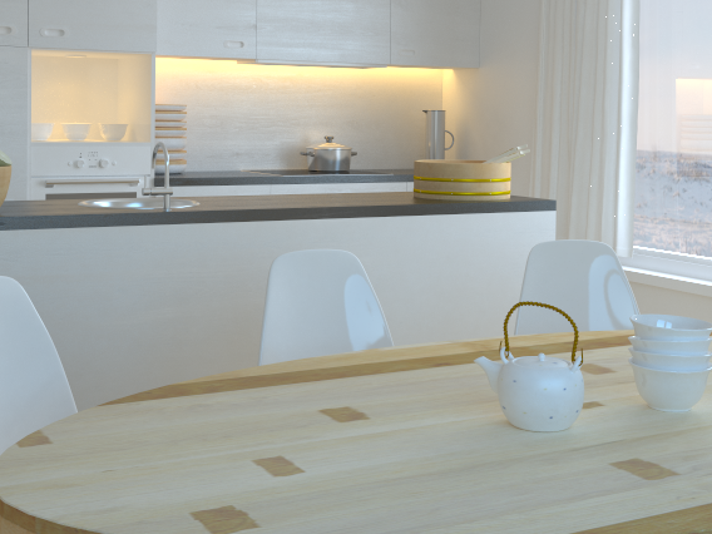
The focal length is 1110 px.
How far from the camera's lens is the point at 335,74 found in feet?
20.8

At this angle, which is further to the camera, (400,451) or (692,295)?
(692,295)

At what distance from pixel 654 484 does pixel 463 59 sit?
192 inches

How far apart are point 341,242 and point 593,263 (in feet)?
2.95

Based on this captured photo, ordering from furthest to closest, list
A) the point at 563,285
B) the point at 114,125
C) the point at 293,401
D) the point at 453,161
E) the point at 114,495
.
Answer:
the point at 114,125, the point at 453,161, the point at 563,285, the point at 293,401, the point at 114,495

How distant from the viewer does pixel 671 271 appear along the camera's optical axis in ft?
17.0

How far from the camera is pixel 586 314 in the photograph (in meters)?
3.26

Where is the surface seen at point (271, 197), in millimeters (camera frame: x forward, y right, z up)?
(4140, -316, 261)

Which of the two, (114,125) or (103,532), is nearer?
(103,532)

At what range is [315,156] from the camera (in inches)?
240

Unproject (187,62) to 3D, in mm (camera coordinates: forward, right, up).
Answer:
(5900, -908, 1101)

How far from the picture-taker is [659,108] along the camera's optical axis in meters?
5.22

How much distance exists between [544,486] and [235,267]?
210 centimetres

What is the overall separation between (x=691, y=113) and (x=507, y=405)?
352 cm

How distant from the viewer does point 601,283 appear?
10.7ft

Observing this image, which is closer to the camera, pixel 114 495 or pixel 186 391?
pixel 114 495

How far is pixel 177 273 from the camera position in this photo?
3505mm

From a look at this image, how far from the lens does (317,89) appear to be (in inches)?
248

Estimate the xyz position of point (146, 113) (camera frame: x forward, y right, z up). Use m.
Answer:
(5.33, -1.02, 0.74)

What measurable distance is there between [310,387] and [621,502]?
30.4 inches

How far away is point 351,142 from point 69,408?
4097 millimetres

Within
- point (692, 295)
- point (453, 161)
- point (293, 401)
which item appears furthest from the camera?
point (692, 295)

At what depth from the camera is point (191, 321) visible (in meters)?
3.55
